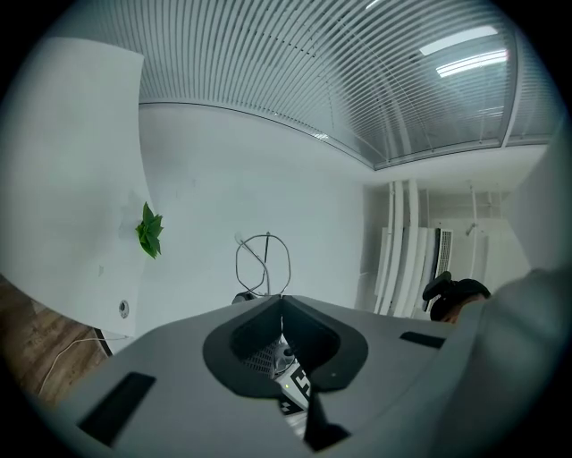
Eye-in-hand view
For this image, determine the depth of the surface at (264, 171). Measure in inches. about 23.3in
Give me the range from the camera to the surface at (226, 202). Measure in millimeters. about 510mm
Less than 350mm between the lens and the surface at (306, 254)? no
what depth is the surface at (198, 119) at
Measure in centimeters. about 43.1cm
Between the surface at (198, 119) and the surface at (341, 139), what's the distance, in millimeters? about 707mm
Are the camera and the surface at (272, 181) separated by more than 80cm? no
